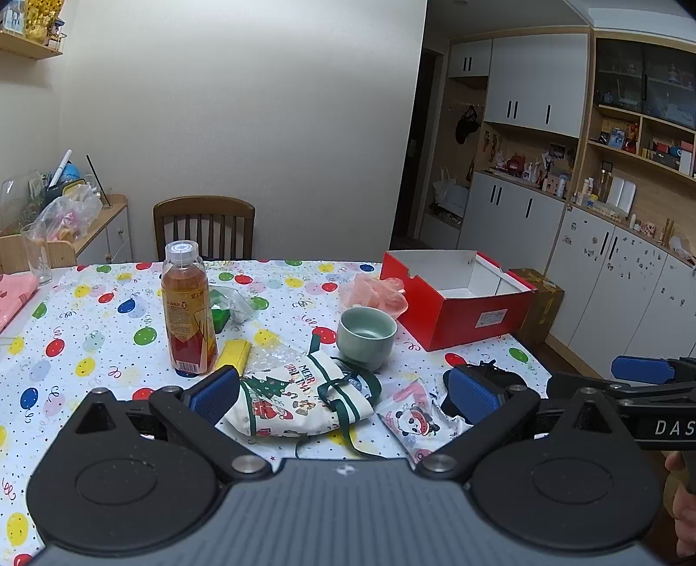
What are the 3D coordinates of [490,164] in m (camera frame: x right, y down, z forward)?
(1.338, -1.151, 2.609)

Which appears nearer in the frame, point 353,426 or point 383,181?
point 353,426

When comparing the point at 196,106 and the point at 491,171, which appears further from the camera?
the point at 491,171

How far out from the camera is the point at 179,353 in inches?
16.12

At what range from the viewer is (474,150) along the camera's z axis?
2933 millimetres

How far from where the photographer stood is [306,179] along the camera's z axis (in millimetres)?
1404

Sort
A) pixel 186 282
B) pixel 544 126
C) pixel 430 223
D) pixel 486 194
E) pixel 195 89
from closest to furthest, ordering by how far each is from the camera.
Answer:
pixel 186 282 → pixel 195 89 → pixel 544 126 → pixel 486 194 → pixel 430 223

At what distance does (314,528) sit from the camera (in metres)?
0.042

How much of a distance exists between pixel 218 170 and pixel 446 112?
105.37 inches

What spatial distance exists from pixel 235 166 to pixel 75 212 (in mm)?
722

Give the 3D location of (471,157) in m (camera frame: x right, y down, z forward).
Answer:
(1.297, -1.354, 2.951)

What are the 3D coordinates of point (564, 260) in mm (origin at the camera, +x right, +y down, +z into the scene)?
(1498, -204, 1838)

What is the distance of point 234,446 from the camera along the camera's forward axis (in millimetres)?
65

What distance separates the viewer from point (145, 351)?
45.0 cm

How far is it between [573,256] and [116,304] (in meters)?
2.345

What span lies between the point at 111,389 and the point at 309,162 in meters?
1.247

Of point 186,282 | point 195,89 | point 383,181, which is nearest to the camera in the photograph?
point 186,282

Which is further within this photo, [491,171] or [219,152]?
[491,171]

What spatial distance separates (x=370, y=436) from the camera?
1.257 feet

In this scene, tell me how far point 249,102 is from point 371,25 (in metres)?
0.681

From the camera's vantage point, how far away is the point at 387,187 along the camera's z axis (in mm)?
1557

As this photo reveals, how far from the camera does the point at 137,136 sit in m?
1.035

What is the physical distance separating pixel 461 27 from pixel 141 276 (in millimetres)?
3281
